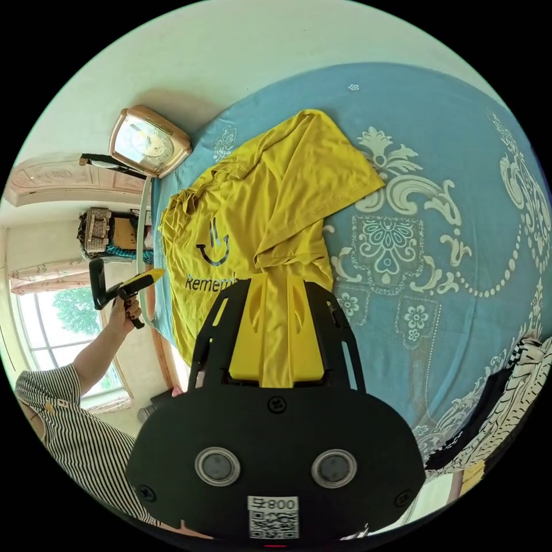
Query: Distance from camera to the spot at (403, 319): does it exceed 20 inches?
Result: Nope.
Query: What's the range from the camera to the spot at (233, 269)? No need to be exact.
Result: 15 inches.
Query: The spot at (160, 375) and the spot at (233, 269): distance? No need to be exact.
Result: 165 inches.
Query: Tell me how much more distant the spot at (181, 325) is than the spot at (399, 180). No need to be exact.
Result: 16 inches.
